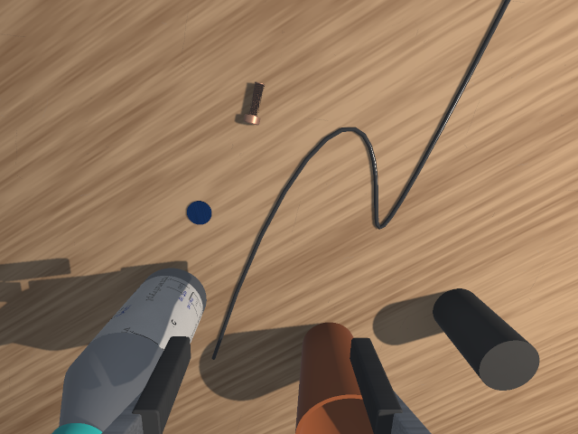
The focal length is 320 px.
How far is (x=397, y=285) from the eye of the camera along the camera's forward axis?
0.960 ft

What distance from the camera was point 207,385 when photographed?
319 millimetres

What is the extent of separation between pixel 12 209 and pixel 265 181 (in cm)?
21.2

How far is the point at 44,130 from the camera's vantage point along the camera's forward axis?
249 millimetres

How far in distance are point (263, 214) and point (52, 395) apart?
0.283 meters

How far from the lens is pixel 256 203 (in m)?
0.269

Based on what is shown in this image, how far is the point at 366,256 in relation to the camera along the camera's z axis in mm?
284

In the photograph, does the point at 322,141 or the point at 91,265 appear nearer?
the point at 322,141

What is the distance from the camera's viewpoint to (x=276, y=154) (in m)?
0.258

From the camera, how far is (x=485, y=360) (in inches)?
8.97

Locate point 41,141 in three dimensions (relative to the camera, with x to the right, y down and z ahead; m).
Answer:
(-0.195, -0.059, 0.252)

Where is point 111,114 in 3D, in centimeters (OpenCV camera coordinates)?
(-13.7, -7.9, 24.7)

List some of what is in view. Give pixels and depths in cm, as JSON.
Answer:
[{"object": "coin", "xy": [199, 212], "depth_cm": 26.8}, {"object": "bottle", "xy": [129, 351], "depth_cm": 18.3}, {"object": "cylinder", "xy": [486, 340], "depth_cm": 23.3}, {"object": "bolt", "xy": [255, 105], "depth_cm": 23.8}, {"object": "cup", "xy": [329, 384], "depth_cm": 22.0}]

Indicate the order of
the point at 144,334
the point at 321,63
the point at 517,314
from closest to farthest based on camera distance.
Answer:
1. the point at 144,334
2. the point at 321,63
3. the point at 517,314

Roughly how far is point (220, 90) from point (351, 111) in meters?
0.102

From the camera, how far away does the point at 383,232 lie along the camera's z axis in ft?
0.913

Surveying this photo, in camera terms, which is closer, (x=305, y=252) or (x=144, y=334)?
(x=144, y=334)

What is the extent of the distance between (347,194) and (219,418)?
264 mm
